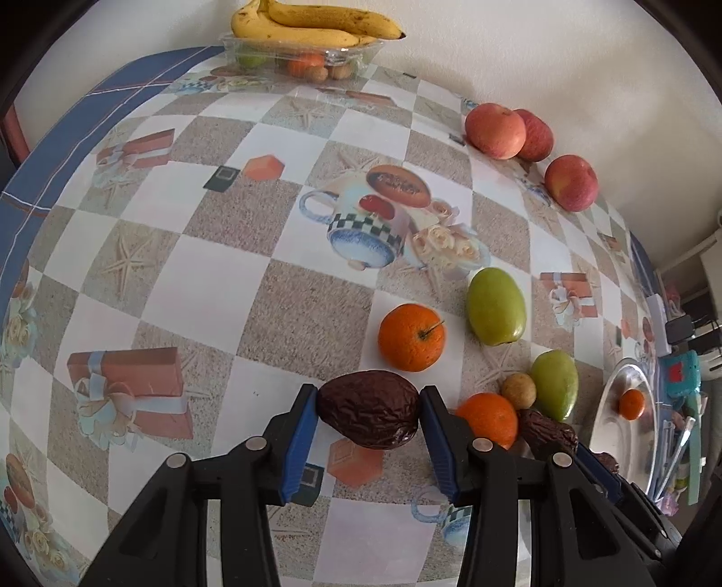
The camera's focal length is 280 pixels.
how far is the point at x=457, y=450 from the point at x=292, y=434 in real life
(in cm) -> roughly 5 centimetres
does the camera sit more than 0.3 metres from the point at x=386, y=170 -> no
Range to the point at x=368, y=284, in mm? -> roughly 170 millimetres
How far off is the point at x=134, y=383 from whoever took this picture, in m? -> roughly 0.11 metres
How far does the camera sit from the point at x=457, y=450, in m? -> roughly 0.07 metres
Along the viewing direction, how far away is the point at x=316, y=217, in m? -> roughly 0.17 metres
